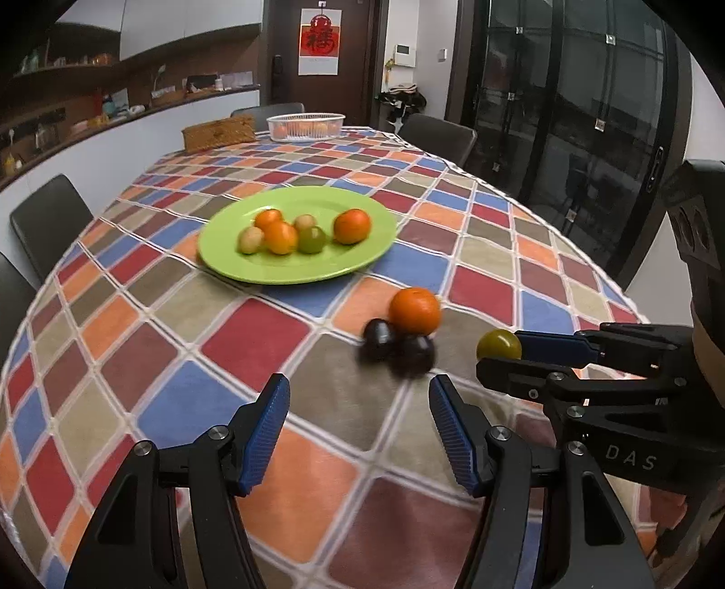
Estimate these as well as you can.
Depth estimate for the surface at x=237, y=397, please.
16.3 centimetres
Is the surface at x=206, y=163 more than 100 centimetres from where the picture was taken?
No
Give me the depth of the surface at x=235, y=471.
6.3 centimetres
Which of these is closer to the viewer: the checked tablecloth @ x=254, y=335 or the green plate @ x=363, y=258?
The checked tablecloth
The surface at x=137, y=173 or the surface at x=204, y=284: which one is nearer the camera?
The surface at x=204, y=284
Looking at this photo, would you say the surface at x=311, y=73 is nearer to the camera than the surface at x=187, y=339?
No
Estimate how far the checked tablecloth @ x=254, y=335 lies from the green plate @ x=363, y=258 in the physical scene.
11.4 centimetres
